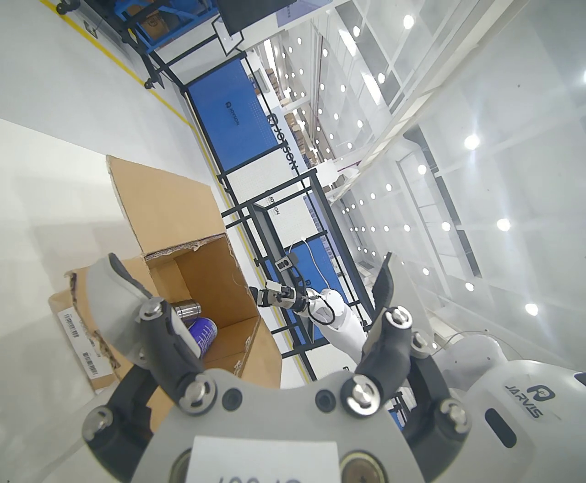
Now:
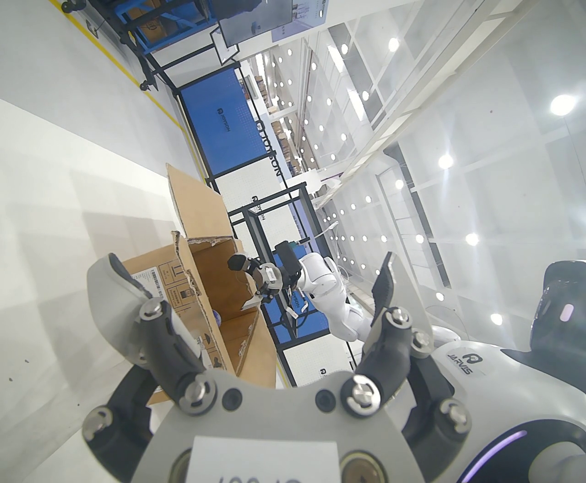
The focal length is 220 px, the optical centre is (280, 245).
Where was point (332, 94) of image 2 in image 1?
[345, 80]
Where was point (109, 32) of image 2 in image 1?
[109, 31]
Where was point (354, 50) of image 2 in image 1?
[366, 31]
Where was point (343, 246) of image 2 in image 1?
[364, 237]
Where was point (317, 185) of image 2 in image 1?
[333, 175]
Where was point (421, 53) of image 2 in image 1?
[440, 26]
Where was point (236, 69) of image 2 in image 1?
[242, 60]
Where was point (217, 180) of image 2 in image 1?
[228, 176]
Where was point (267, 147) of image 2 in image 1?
[278, 139]
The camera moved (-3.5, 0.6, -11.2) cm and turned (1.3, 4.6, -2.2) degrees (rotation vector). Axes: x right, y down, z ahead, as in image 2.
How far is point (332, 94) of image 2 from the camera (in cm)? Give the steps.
Match in image 1: (345, 80)
Lens distortion: too large to triangulate
Estimated depth ~ 490.7 cm
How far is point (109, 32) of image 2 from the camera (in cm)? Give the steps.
Match in image 1: (109, 31)
Lens distortion: too large to triangulate
Estimated depth ~ 190.1 cm
